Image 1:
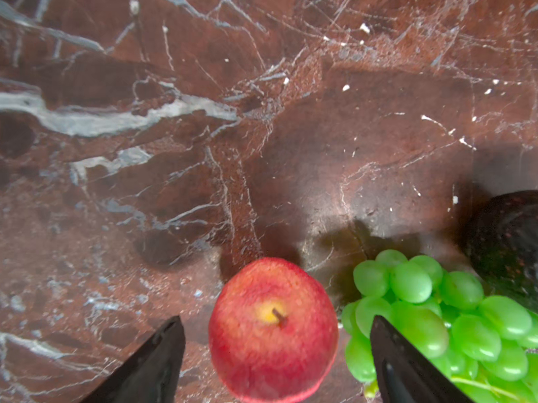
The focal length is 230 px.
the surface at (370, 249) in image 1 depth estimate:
5.5 in
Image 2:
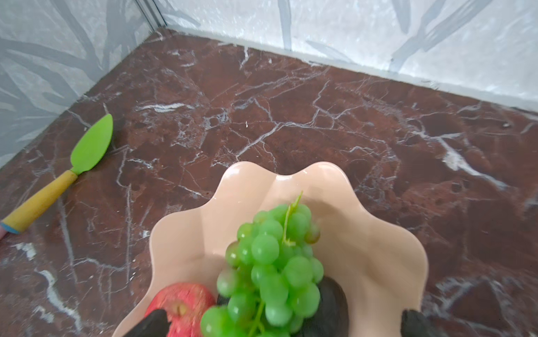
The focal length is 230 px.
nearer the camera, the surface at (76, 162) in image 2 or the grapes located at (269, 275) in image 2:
the grapes located at (269, 275) in image 2
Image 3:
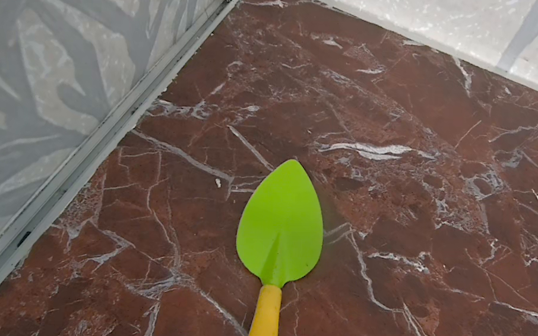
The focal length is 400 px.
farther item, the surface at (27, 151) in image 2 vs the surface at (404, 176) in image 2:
the surface at (27, 151) in image 2
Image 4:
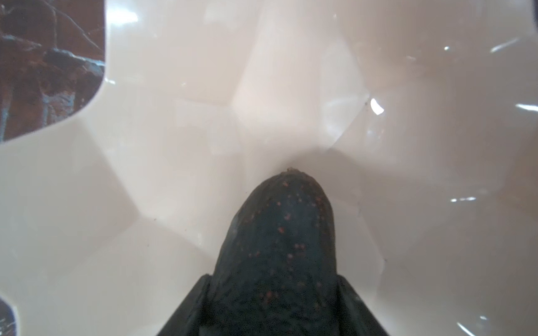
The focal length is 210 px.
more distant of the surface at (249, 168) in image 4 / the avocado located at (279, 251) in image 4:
the surface at (249, 168) in image 4
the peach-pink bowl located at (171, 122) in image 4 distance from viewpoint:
3.6 in
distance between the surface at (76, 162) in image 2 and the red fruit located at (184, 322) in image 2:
14.5 in
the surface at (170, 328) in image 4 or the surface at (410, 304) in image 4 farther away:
the surface at (410, 304) in image 4
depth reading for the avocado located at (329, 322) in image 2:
6.5 in
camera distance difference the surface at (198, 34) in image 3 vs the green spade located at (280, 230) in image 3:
7.8 in
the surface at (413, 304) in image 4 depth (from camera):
4.3 in
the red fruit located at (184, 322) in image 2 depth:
7.0 in
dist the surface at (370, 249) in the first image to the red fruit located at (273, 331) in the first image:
3.2 in
